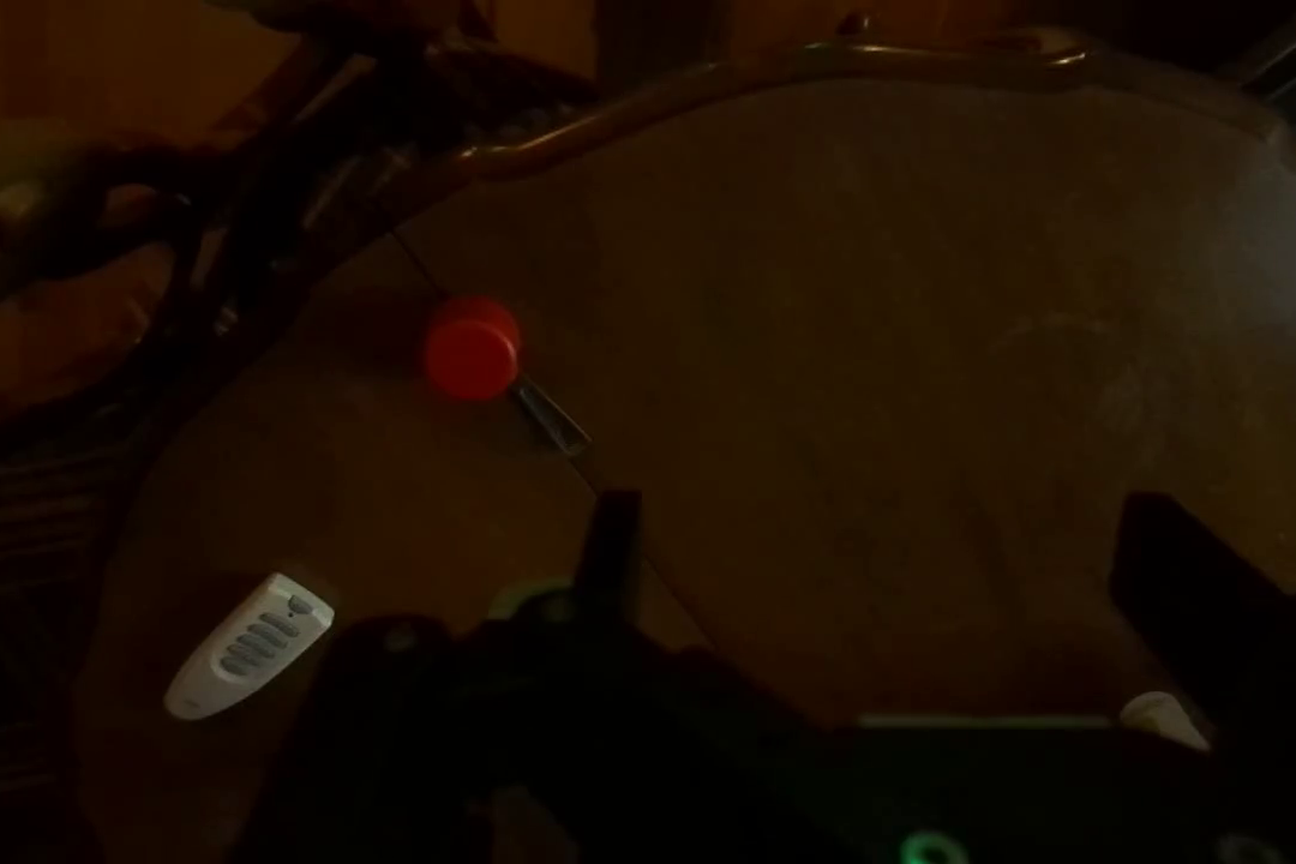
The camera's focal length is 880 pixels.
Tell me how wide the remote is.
49 millimeters
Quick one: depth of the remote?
570 millimeters
